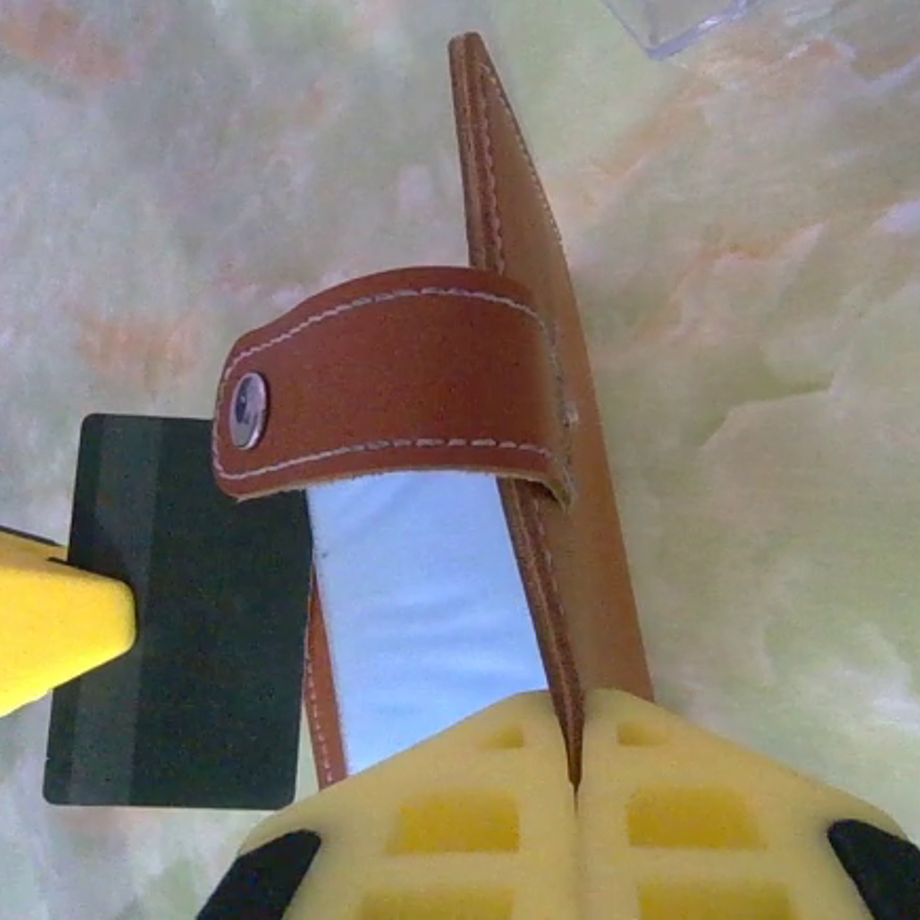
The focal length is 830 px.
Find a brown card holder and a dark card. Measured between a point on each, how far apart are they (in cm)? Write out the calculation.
Brown card holder: pixel (429, 366), depth ≈ 8.4 cm
Dark card: pixel (188, 720), depth ≈ 17.9 cm
Difference across the image ≈ 9.9 cm
Depth difference = 17.9 − 8.4 = 9.5 cm
Distance = √(difference across the image² + depth difference²) = √(9.9² + 9.5²) = 13.7 cm
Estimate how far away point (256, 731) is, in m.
0.180
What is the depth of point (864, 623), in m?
0.136
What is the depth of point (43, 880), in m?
0.335
